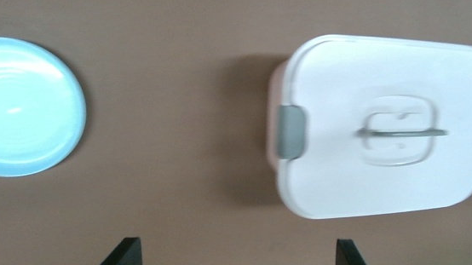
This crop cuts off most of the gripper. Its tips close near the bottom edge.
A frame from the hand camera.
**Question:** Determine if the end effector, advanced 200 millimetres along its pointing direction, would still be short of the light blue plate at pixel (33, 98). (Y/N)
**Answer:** Y

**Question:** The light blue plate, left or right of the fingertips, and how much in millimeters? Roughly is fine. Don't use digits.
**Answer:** left two hundred ninety-nine millimetres

